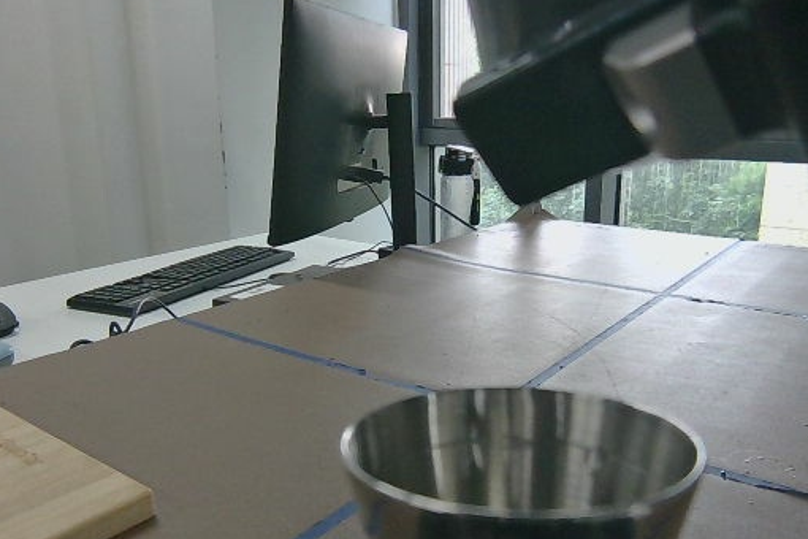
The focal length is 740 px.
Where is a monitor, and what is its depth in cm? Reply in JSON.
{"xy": [338, 116], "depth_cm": 108.9}
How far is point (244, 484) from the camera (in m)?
0.463
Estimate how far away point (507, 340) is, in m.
0.729
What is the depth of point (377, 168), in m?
1.302
